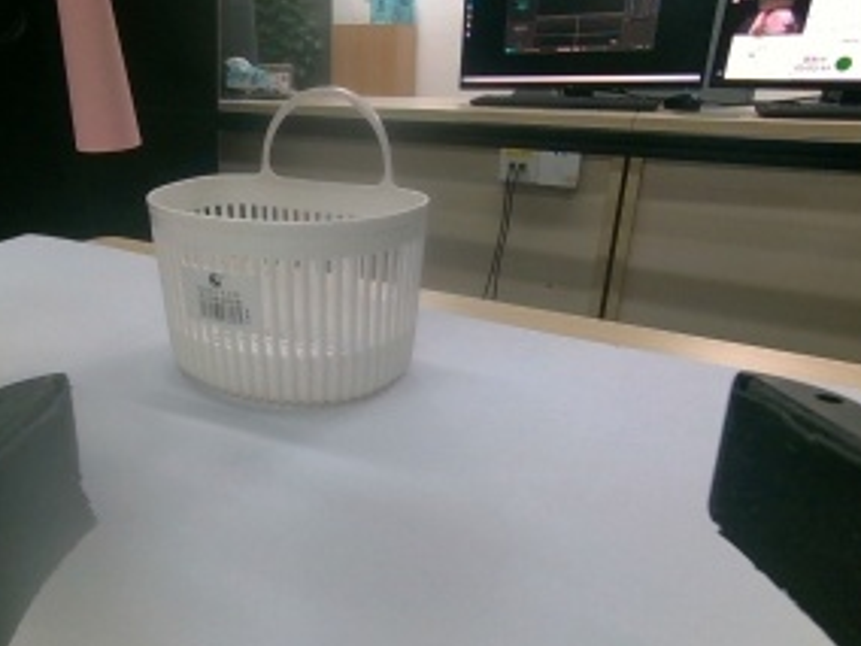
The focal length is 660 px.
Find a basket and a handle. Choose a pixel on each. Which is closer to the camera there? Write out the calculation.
Basket: pixel (289, 253), depth ~ 31.2 cm
Handle: pixel (338, 92), depth ~ 39.0 cm
Depths: 31.2 < 39.0
Answer: basket
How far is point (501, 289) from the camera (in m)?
1.583
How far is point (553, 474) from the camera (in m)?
0.293
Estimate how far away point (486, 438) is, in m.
0.321
